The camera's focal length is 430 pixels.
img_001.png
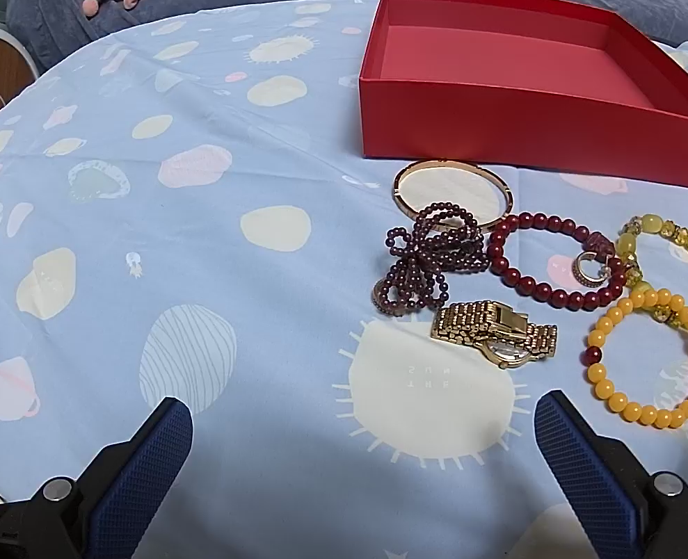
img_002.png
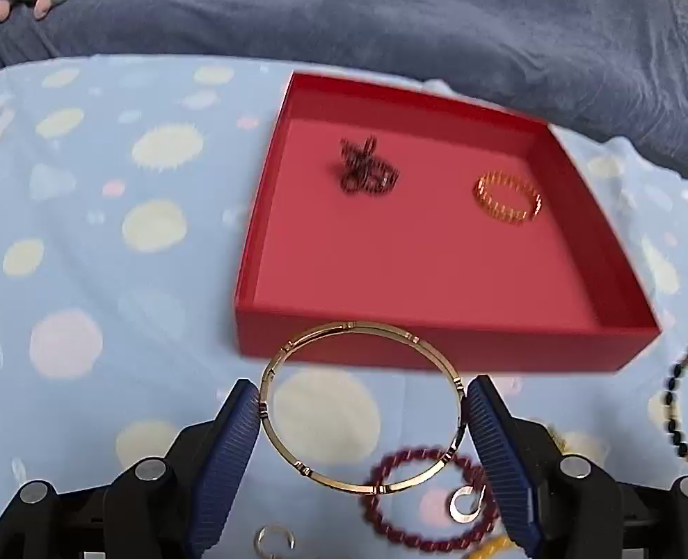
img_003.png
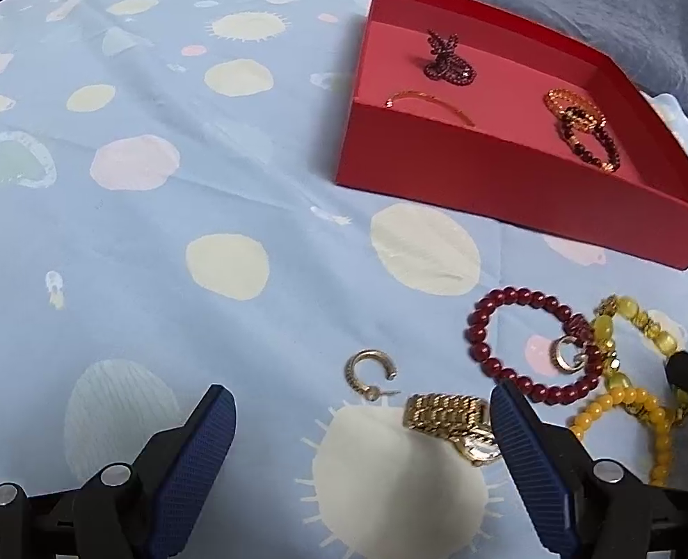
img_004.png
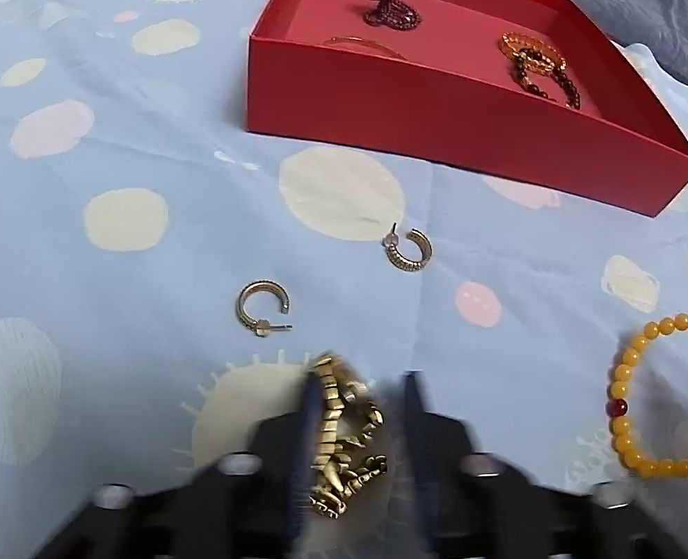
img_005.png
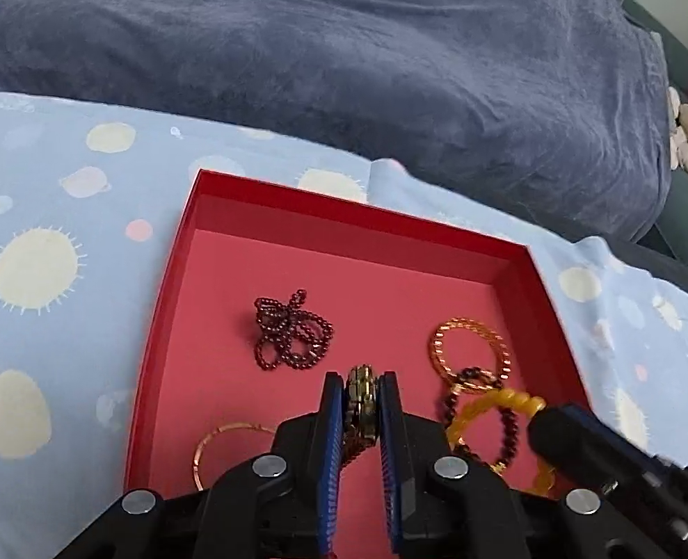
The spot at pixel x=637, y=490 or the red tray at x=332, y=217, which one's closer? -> The spot at pixel x=637, y=490 sits closer.
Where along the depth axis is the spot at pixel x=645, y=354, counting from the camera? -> Close to 0.352 meters.
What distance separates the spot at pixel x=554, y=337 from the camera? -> It's 0.256 meters away.
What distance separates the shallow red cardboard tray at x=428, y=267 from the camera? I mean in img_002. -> Approximately 0.273 meters.
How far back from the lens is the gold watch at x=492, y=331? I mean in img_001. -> Maybe 0.147 meters.
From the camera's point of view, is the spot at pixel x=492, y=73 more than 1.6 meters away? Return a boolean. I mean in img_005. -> false
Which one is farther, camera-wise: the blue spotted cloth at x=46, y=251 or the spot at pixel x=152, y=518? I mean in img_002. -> The blue spotted cloth at x=46, y=251 sits farther back.
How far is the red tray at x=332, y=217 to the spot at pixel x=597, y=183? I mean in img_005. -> It's about 0.941 meters.
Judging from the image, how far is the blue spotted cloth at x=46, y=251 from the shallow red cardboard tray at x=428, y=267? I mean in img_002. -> 0.254 meters
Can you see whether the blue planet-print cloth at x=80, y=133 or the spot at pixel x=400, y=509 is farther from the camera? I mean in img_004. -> The blue planet-print cloth at x=80, y=133.
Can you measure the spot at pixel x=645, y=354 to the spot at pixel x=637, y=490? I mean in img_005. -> My estimate is 0.349 meters.
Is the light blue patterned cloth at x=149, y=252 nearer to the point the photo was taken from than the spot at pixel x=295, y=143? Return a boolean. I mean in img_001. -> true
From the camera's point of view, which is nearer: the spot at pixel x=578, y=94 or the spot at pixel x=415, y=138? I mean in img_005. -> Pretty sure it's the spot at pixel x=415, y=138.
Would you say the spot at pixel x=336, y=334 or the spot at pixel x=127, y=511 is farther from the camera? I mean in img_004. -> The spot at pixel x=336, y=334, by depth.
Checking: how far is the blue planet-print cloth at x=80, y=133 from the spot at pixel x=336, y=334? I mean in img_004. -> My estimate is 0.150 meters.
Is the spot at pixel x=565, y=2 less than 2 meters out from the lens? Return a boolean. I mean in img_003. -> true
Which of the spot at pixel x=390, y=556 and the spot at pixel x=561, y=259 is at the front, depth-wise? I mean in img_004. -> The spot at pixel x=390, y=556.
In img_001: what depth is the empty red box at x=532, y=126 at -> It's about 0.196 meters away.
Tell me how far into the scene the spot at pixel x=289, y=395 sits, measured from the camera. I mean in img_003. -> Roughly 0.139 meters from the viewpoint.
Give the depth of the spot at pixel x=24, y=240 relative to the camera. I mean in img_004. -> Estimated at 0.130 meters.
